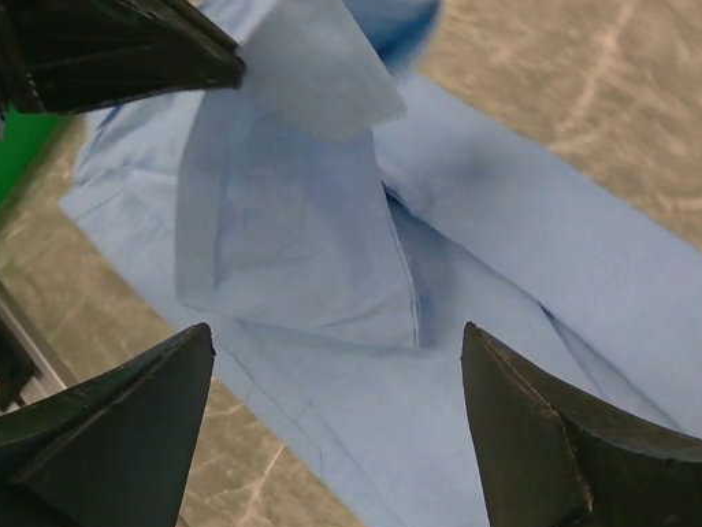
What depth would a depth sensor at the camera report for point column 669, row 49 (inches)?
13.5 in
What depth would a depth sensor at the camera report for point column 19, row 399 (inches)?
18.6 in
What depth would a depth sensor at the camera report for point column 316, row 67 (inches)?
8.5 in
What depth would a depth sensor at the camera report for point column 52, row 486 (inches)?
2.8 in
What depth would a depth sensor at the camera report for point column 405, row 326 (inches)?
13.9 in
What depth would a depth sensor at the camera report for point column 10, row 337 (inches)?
18.8 in
